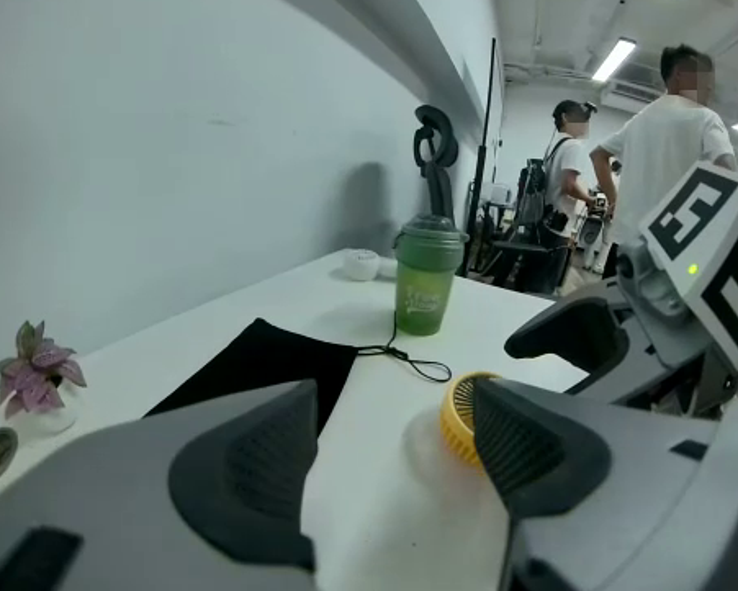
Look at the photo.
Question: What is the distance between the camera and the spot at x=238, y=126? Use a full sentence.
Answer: The distance from the camera to the spot at x=238, y=126 is 36.2 cm.

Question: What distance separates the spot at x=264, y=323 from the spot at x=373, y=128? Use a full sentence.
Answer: The Euclidean distance from the spot at x=264, y=323 to the spot at x=373, y=128 measures 71.9 cm.

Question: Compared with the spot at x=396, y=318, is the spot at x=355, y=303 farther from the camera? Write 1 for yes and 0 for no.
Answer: 1

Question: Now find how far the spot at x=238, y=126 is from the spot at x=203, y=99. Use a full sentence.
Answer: Going straight from the spot at x=203, y=99 to the spot at x=238, y=126 covers 8.0 cm.

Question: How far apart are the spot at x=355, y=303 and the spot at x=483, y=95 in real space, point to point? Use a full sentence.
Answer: The vector from the spot at x=355, y=303 to the spot at x=483, y=95 has a length of 196.9 cm.

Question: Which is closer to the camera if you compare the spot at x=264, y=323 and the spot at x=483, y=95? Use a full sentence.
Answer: Of the spot at x=264, y=323 and the spot at x=483, y=95, the lower depth value goes to the spot at x=264, y=323.

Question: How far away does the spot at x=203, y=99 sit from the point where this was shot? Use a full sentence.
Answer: From the lens, the spot at x=203, y=99 is about 28.9 cm away.

